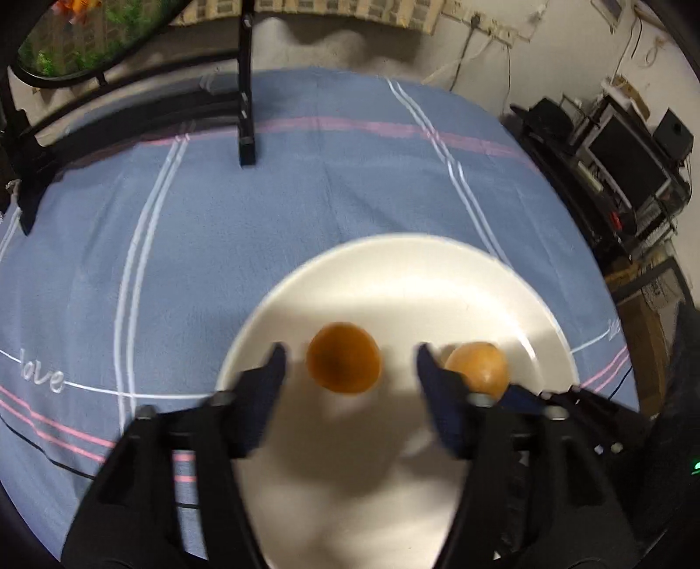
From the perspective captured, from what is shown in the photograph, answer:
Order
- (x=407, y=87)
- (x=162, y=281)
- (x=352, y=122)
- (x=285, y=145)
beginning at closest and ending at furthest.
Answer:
1. (x=162, y=281)
2. (x=285, y=145)
3. (x=352, y=122)
4. (x=407, y=87)

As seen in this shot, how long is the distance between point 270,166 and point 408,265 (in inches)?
6.44

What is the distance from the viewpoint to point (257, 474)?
0.11m

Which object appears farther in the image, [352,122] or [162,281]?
[352,122]

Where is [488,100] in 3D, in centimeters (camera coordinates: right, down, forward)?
(57.8, -73.7, 82.6)

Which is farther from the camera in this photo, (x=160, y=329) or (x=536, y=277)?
(x=536, y=277)

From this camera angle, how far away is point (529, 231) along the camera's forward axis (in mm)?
245

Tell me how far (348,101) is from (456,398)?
14.19 inches

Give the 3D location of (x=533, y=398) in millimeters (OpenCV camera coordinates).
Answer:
(104, 68, 115)

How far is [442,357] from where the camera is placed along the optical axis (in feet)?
0.56

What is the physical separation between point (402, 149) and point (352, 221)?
12.0cm

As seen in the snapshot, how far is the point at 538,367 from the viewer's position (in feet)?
0.55

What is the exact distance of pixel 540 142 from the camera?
30.03 inches

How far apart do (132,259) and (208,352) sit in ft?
0.34

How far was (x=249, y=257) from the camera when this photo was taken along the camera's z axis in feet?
0.61

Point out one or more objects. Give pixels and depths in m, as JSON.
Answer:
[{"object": "white plate", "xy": [394, 263], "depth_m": 0.174}, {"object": "black stand", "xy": [245, 110], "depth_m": 0.214}, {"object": "orange", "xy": [344, 363], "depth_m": 0.119}]

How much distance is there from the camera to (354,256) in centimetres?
16.3

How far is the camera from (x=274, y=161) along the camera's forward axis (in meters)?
0.24
